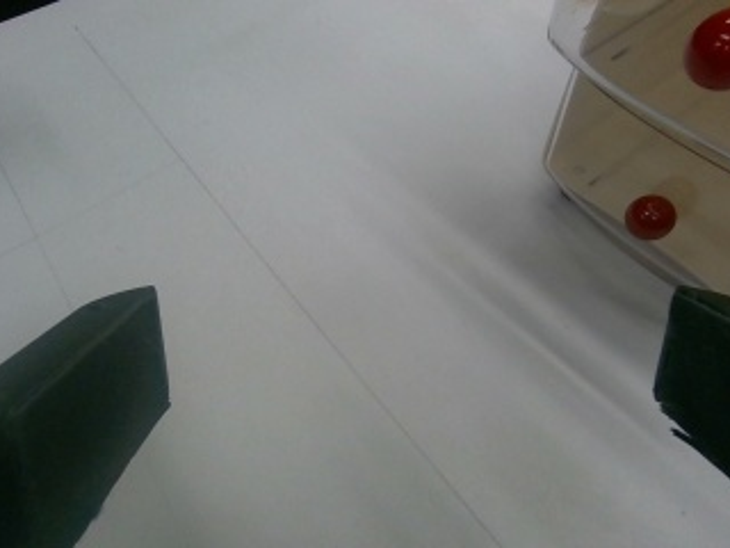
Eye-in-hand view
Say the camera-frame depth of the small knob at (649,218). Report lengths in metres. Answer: 0.186 m.
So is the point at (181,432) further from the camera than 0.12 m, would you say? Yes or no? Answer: Yes.
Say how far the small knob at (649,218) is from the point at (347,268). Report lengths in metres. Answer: 0.134 m.
